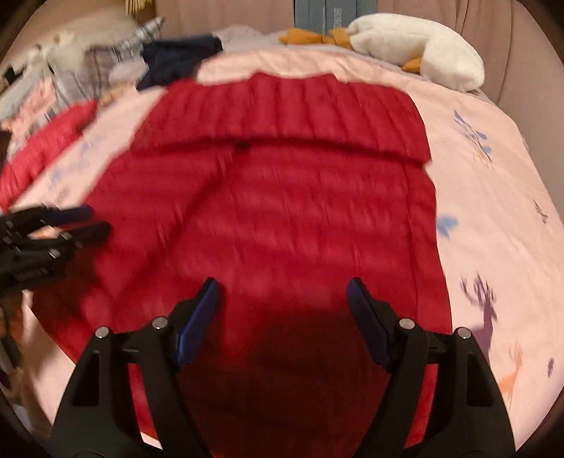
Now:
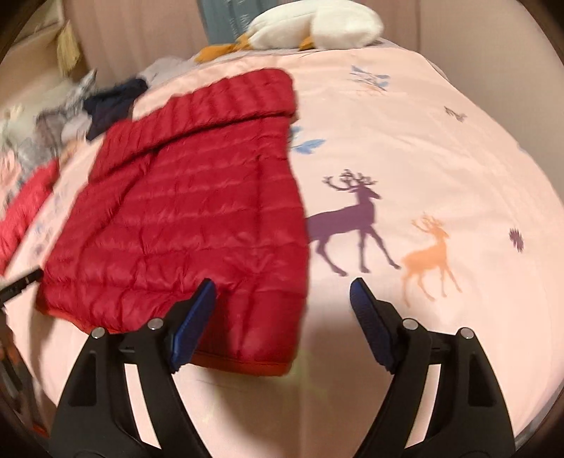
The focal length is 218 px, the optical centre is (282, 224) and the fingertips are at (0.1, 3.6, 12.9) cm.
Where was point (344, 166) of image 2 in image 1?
[475, 267]
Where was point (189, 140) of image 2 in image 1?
[302, 153]
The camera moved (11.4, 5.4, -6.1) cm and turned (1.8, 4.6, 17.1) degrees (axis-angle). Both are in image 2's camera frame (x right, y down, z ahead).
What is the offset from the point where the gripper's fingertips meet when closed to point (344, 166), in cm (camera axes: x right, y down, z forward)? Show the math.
In image 1: (475, 267)
Lens distortion: too large to triangulate
Depth ≈ 21.7 cm
Right of the camera ≈ 6.4 cm
Down from the camera ≈ -6.1 cm
Offset = (right, down, depth) - fingertips = (6.4, -6.1, 21.7) - (0.1, 3.6, 12.9) = (6.3, -9.7, 8.8) cm
Would the fingertips close on that exact spot? no
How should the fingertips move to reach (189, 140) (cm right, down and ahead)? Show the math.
In image 1: (302, 153)
Lens distortion: too large to triangulate
Depth ≈ 27.2 cm
Right of the camera ≈ -13.3 cm
Down from the camera ≈ -11.9 cm
Offset = (right, down, depth) - fingertips = (-13.3, -11.9, 27.2) - (0.1, 3.6, 12.9) = (-13.4, -15.5, 14.3) cm
Would the fingertips close on that exact spot? no
